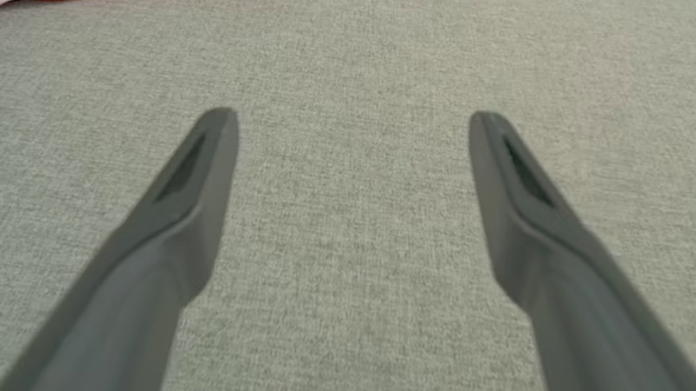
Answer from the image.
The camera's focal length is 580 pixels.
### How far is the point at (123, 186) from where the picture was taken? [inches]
about 8.0 in

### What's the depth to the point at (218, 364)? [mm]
about 173 mm

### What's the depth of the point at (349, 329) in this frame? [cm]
about 18.4 cm

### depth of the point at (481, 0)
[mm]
about 329 mm

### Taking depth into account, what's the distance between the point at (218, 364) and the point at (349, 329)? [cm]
about 4.0 cm

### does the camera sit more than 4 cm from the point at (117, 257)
yes

